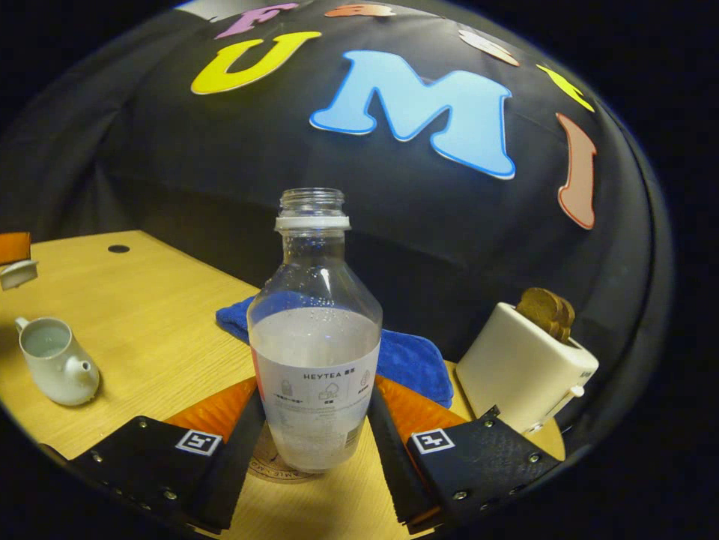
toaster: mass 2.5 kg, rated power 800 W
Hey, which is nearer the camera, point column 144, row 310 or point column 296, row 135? Point column 144, row 310.
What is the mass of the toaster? 2.5 kg
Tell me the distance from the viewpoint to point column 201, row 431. Around 57 mm.
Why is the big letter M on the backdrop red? The big letter M is not red; it is light blue.
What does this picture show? A gripper's jaws are around a clear plastic bottle on a wooden table, with a small pale teapot, a blue cloth and a toaster holding bread nearby, in front of a black backdrop with colourful letters.
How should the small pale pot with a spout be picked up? Grasp it gently by its handle and keep it upright so nothing spills.
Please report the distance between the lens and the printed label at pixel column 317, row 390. Around 79 mm.
